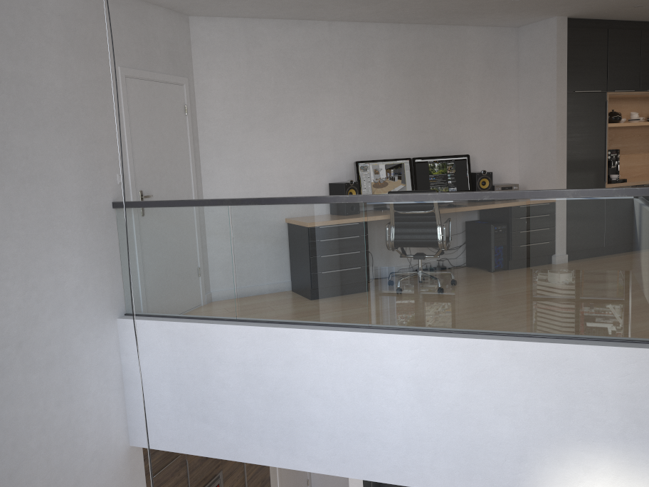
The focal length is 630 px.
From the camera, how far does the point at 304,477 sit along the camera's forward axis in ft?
27.7

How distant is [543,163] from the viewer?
23.7ft

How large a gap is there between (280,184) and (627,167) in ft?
15.8

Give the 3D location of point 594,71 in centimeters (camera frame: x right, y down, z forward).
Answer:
(302, -192, 713)

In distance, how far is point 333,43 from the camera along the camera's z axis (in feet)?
21.1

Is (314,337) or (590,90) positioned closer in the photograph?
(314,337)

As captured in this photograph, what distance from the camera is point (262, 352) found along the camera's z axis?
4.46m

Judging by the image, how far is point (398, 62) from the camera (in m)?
6.77

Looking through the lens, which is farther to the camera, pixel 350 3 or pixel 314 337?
pixel 350 3

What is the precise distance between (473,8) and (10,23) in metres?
4.22

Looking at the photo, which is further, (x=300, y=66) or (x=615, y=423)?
(x=300, y=66)

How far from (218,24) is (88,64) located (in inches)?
67.3

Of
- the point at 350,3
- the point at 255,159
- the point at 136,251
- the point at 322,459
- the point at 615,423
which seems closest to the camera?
the point at 615,423

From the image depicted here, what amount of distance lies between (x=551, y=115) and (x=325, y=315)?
413cm

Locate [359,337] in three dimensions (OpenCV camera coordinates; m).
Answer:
(0.23, 0.62, 4.18)

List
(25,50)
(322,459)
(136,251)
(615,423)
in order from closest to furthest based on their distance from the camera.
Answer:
(615,423)
(25,50)
(322,459)
(136,251)

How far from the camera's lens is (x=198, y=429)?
15.6ft

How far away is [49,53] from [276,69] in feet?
8.06

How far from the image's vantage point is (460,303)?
4016 mm

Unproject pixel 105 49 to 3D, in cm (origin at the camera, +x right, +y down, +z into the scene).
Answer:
(-166, -147, 476)

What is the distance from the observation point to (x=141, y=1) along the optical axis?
17.0 feet

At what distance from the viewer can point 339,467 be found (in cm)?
438

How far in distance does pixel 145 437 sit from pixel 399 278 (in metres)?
2.45
